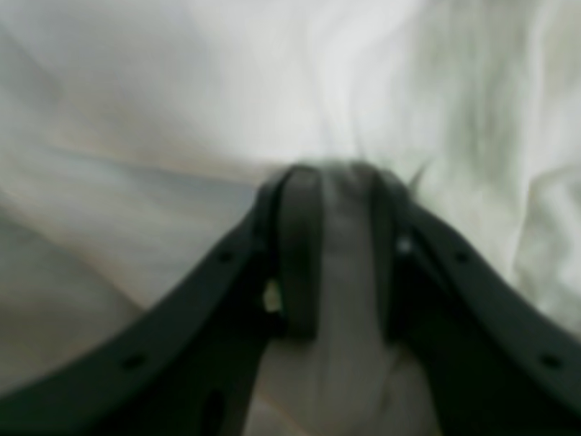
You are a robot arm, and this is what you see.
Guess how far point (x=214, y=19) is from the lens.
about 13 centimeters
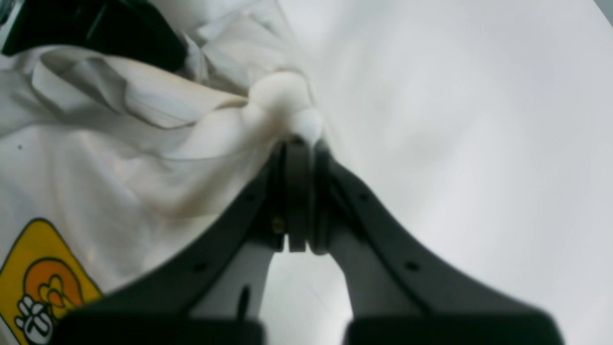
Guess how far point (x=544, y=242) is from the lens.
about 23 centimeters
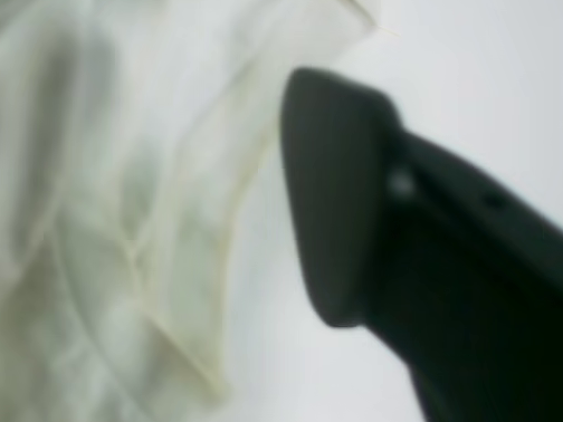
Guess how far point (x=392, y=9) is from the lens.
about 26 centimeters
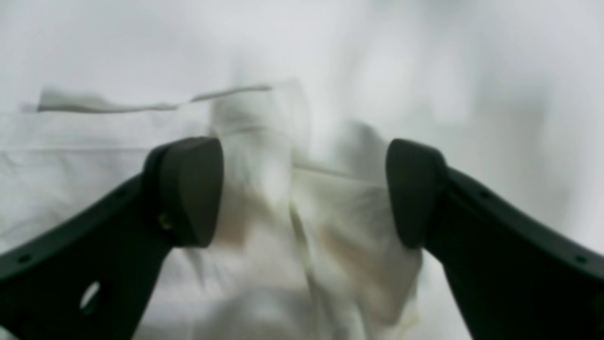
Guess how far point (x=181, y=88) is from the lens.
about 15 centimeters
